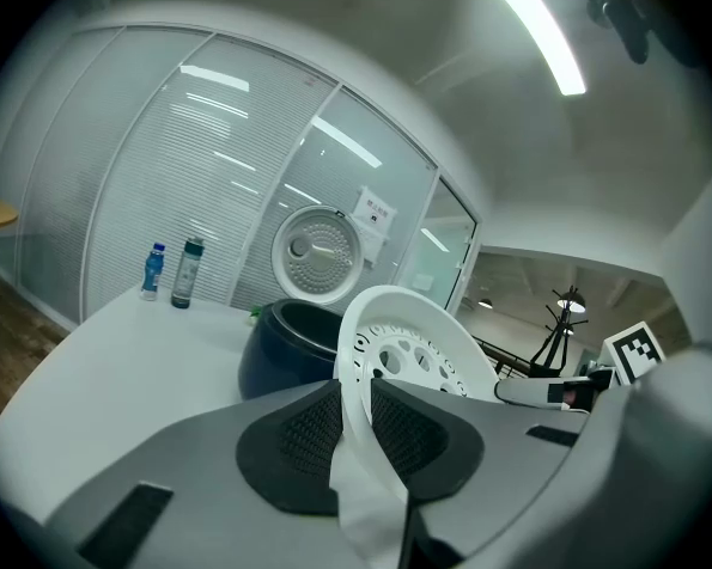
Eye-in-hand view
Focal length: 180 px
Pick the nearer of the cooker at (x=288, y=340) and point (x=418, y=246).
the cooker at (x=288, y=340)
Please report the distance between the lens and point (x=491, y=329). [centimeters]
469.6 centimeters
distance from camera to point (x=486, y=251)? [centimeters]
204.0 centimeters
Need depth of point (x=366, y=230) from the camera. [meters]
1.279 meters
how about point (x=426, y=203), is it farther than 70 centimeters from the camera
yes
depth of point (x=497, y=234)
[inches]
73.3 inches
